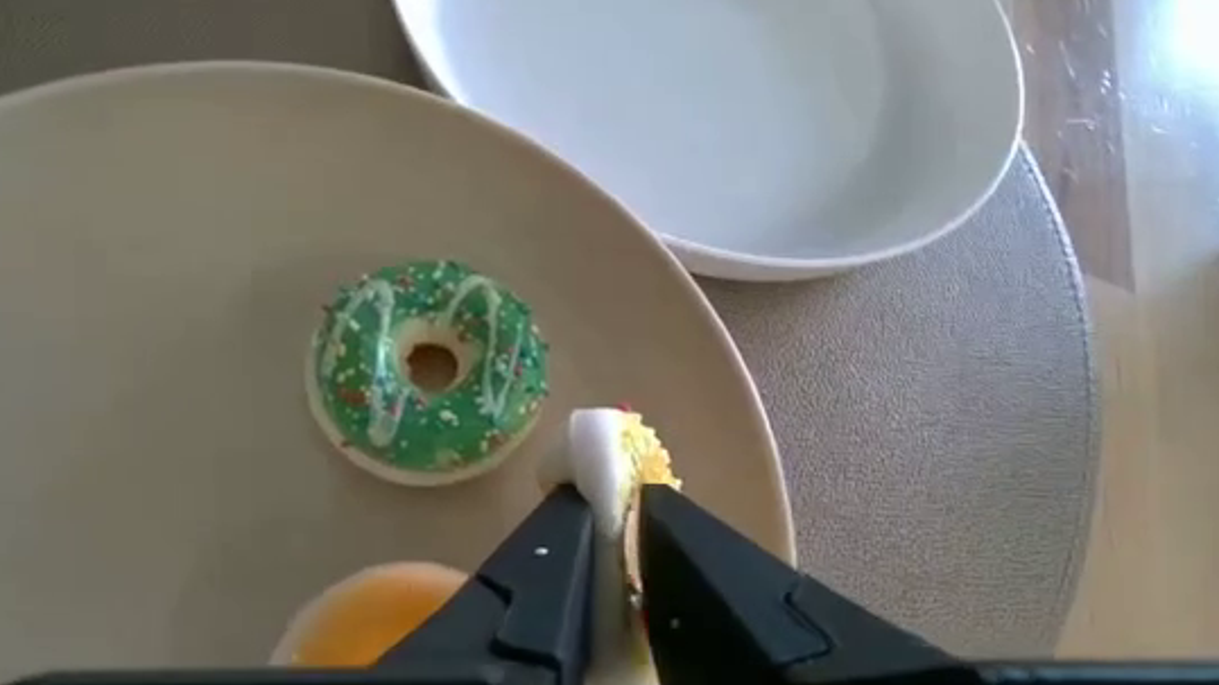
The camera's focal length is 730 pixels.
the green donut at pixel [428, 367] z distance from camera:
6.2 inches
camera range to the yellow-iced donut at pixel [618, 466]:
4.1 inches
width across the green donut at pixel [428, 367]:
1.9 inches
